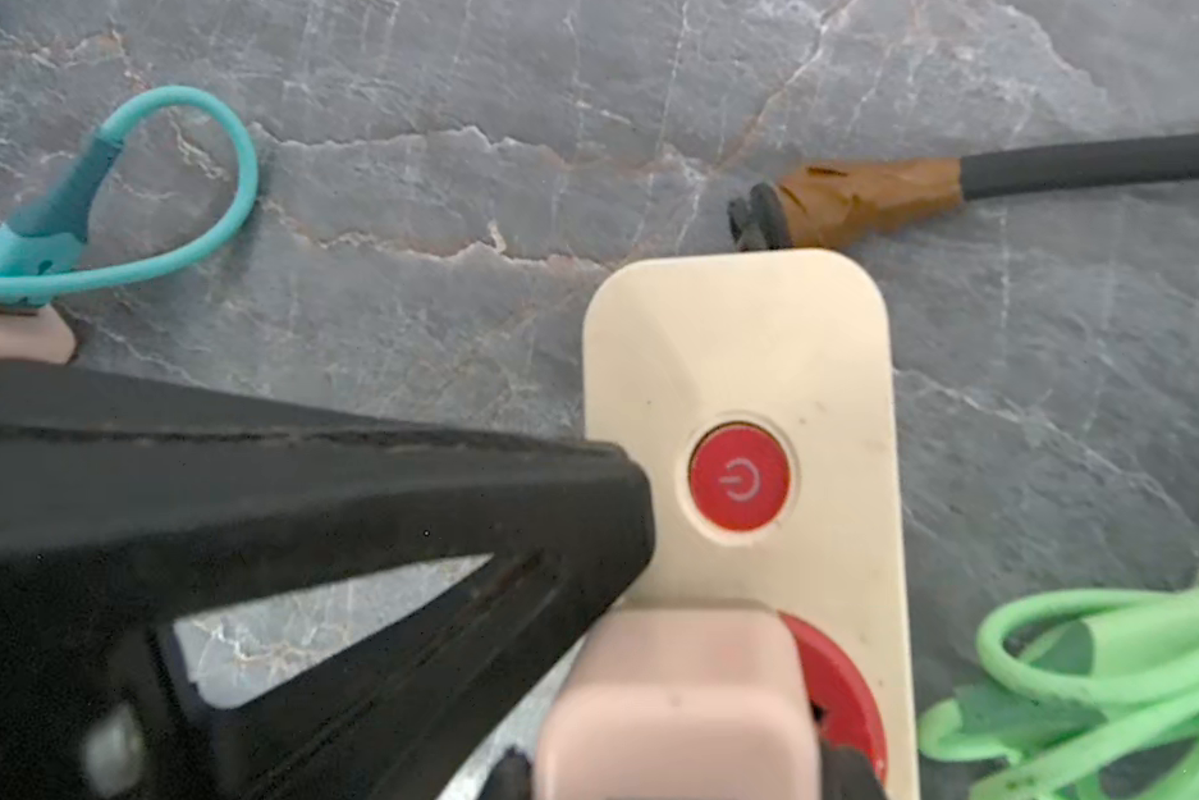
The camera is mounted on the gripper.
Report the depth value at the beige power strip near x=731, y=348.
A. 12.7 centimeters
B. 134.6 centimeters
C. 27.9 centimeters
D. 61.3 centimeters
A

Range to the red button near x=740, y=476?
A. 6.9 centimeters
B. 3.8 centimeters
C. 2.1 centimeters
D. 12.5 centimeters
D

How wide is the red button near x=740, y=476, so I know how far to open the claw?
1.5 centimeters

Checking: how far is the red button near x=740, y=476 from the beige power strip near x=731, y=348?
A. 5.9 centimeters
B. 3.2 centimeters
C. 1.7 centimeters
C

